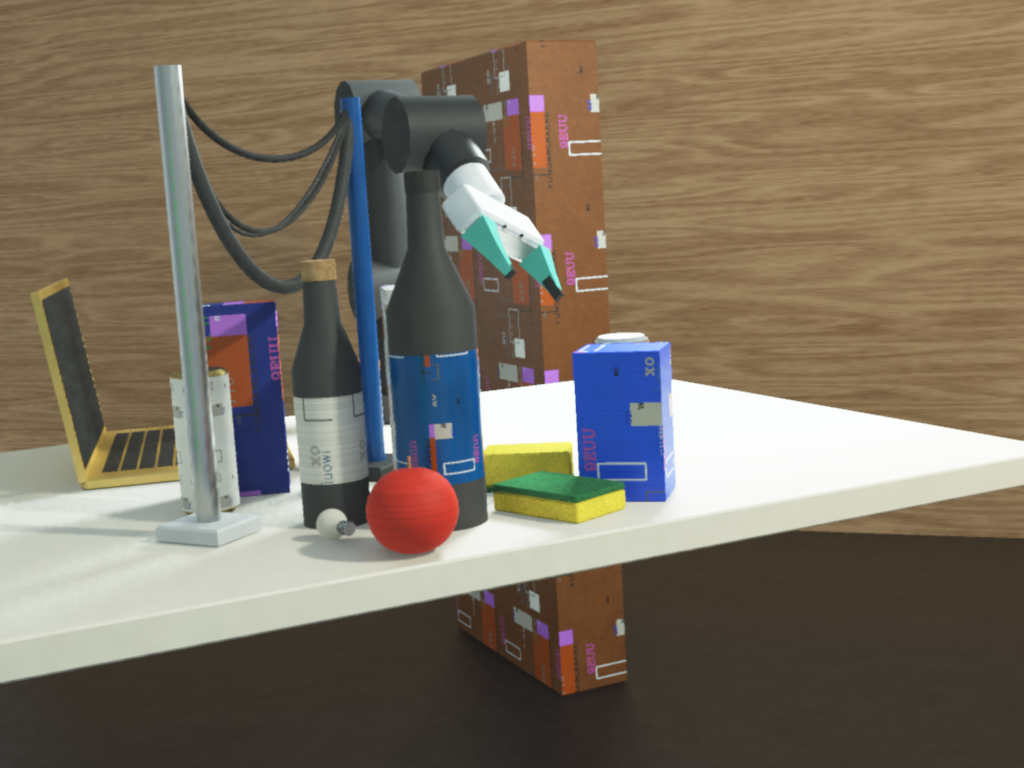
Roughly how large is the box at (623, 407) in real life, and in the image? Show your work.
Real size ≈ 14.0 cm
Edges: (621, 344), (627, 501)
Size in pixels = √((627 - 621)² + (501 - 344)²) = 157 px
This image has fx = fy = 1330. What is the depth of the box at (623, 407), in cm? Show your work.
Depth = focal length × real size / size in pixels = 1330 × 14.0 / 157 = 118.6 cm
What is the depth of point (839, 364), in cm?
446.1
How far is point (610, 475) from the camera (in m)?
1.190
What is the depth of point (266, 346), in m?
1.292
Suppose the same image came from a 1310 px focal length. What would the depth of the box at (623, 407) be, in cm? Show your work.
Depth = focal length × real size / size in pixels = 1310 × 14.0 / 157 = 116.8 cm
